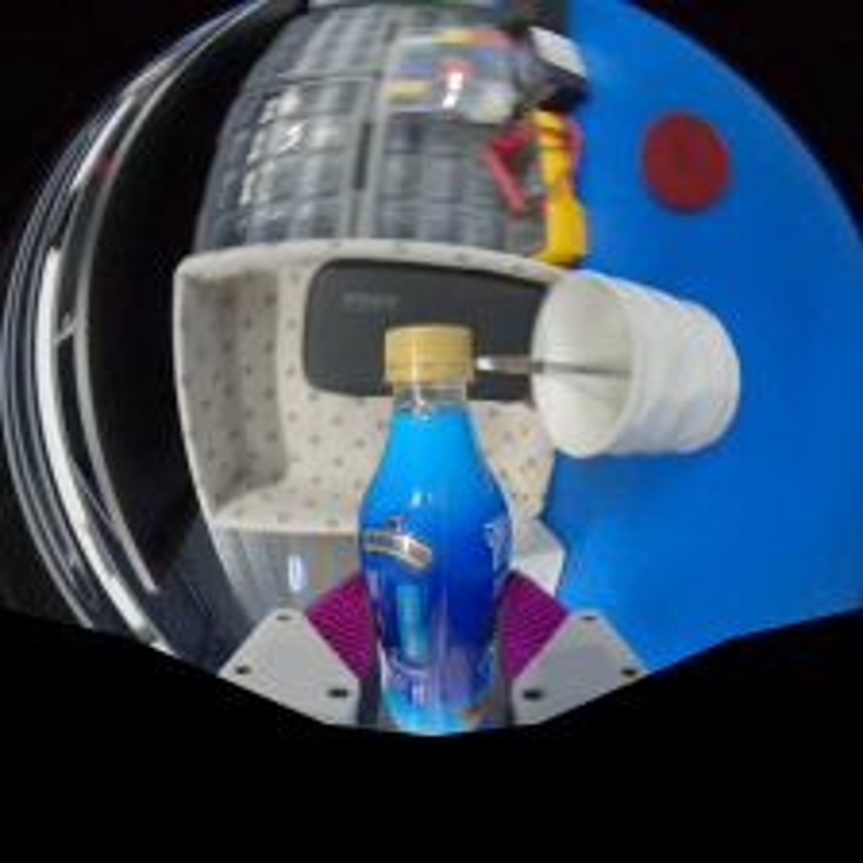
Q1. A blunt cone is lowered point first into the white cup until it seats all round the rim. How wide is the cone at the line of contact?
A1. approx. 7.6 cm

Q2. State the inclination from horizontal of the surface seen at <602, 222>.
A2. approx. 0°

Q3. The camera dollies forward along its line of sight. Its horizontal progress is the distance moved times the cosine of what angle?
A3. approx. 12°

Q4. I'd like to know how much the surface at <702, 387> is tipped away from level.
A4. approx. 87°

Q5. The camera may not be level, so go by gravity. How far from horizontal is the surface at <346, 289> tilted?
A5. approx. 89°

